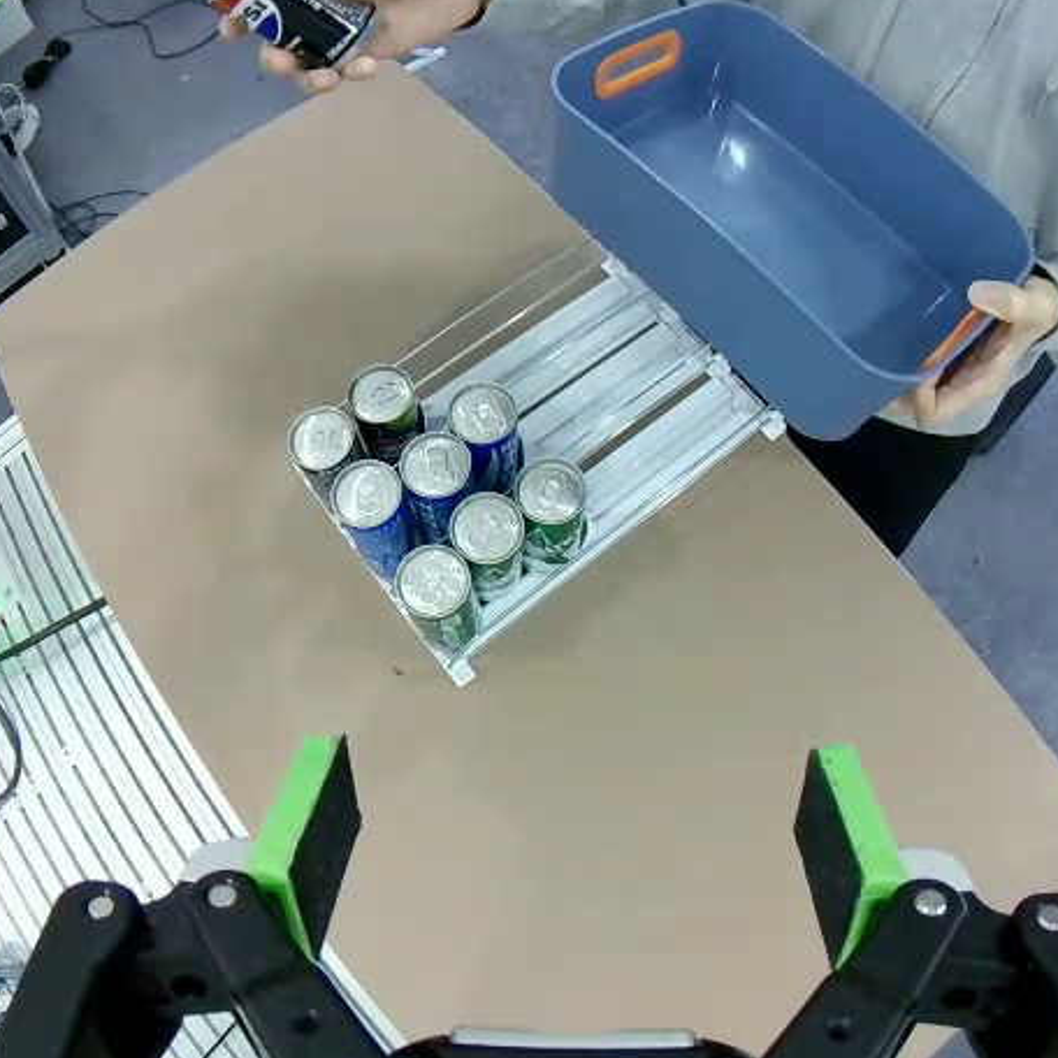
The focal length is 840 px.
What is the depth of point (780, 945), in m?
0.62
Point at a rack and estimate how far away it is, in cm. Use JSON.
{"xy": [622, 393], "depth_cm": 76.4}
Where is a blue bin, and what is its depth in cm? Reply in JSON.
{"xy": [813, 235], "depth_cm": 54.8}
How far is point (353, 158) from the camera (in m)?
0.85
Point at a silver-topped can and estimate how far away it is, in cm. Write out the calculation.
Position in the image: (488, 520)
Opposite edges: (464, 557), (522, 528)
Span in the image = sqrt((522 - 464)**2 + (557 - 528)**2) = 65 px
Actual span ~ 4.5 cm
Depth = focal length * actual span / span in the image = 840 * 4.5 / 65 = 58.2 cm
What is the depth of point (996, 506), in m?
1.73
